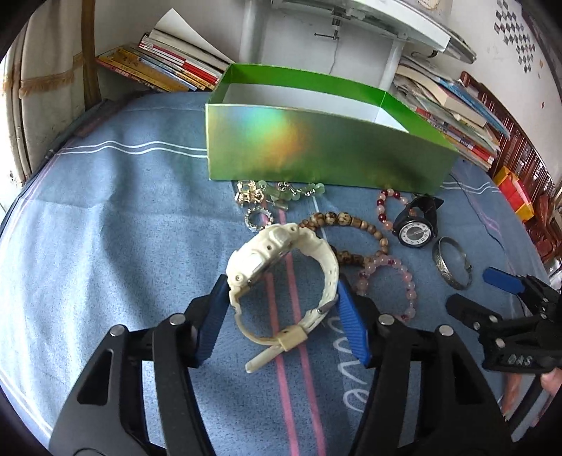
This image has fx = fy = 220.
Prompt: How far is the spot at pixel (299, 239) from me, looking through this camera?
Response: I'd say 11.5 cm.

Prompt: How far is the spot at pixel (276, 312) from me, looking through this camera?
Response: I'd say 12.2 cm.

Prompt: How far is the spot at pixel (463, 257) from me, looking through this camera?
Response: I'd say 17.4 cm.

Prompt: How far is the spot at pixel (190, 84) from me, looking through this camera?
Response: I'd say 31.6 cm.

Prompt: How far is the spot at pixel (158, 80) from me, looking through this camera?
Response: I'd say 29.9 cm.

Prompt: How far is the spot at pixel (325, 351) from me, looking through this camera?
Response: I'd say 10.9 cm.

